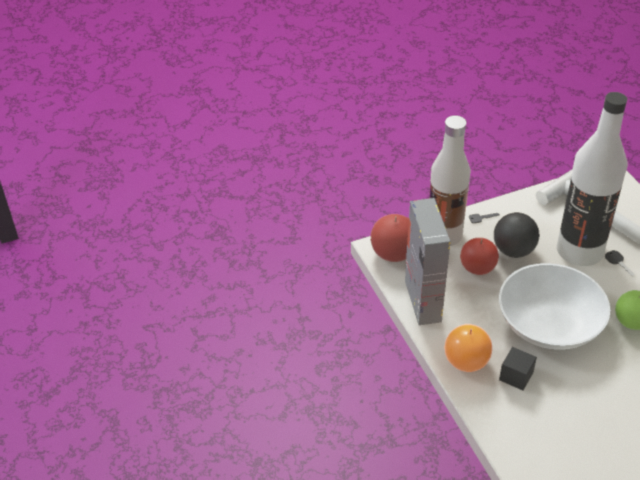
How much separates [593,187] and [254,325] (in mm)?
1037

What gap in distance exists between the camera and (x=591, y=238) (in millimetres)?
1529

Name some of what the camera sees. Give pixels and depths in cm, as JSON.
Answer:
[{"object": "bottle", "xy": [451, 179], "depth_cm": 151.1}, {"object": "bowl", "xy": [554, 306], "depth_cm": 150.8}]

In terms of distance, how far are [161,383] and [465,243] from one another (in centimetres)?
90.5

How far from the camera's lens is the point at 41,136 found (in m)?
2.803

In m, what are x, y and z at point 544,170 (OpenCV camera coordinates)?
(0.604, -0.187, 2.662)

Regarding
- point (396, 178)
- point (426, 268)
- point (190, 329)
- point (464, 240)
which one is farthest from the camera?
point (396, 178)

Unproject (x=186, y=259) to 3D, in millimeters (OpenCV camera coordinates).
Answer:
(-330, 48, 2447)

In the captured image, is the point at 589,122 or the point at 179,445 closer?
the point at 179,445

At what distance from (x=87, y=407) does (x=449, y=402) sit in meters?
1.012

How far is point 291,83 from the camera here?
2.964 metres

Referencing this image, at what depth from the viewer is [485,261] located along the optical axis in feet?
5.006

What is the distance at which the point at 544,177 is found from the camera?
2.642 m

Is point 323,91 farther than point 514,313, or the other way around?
point 323,91

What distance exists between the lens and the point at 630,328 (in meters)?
1.464

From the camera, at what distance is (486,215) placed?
165.6cm

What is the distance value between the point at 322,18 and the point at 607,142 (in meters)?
1.927

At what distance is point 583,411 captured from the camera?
1.375m
